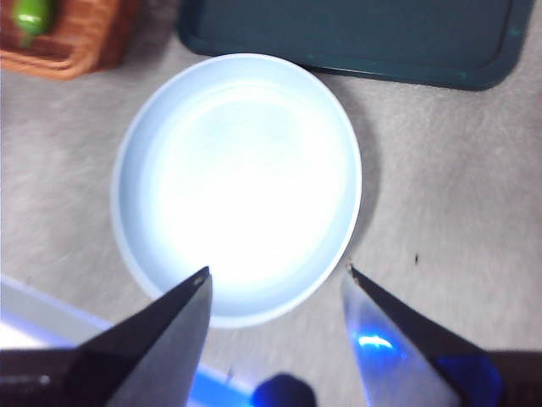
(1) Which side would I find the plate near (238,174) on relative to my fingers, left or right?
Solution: Left
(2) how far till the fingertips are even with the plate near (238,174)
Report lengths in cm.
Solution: Approx. 18.8 cm
